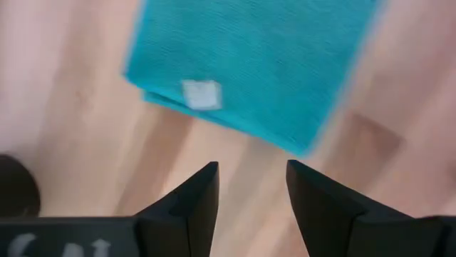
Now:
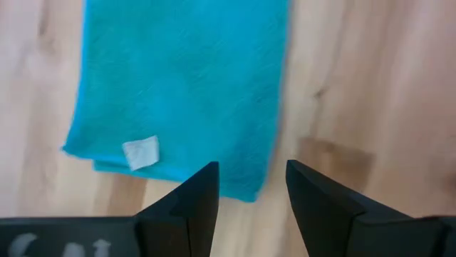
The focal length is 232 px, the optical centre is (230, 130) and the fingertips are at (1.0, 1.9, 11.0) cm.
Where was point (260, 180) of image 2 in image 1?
[311, 137]
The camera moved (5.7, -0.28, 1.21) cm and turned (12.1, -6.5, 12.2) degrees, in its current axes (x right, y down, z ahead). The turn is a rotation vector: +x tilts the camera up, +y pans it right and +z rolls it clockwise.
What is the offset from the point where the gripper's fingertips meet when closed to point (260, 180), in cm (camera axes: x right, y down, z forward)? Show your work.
Same point in image 1: (311, 137)
Lens distortion: small
Corrected for the turn = (311, 137) rotated by (-12.1, 6.5, -12.2) degrees = (349, 167)
Disparity in x = 349 - 260 = 89 px
Pixels from centre = 349 - 230 = 119 px
Depth = (focal length × move right - pixels from centre × move ahead) / disparity = (232 × 5.7 - 119 × 1.21) / 89 = (1322.4 - 143.99) / 89 = 1178.41 / 89 = 13.2 cm
Right of the camera = (x - centre x) × depth / focal length = (260 - 230) × 13.2 / 232 = 1.7 cm
Down from the camera = (y - centre y) × depth / focal length = (180 - 130) × 13.2 / 232 = 2.8 cm
From the fingertips = (right, down, depth) - fingertips = (1.7, 2.8, 13.2) - (1.0, 1.9, 11.0) = (0.7, 0.9, 2.2) cm
Would closing now pinch that exact spot? no
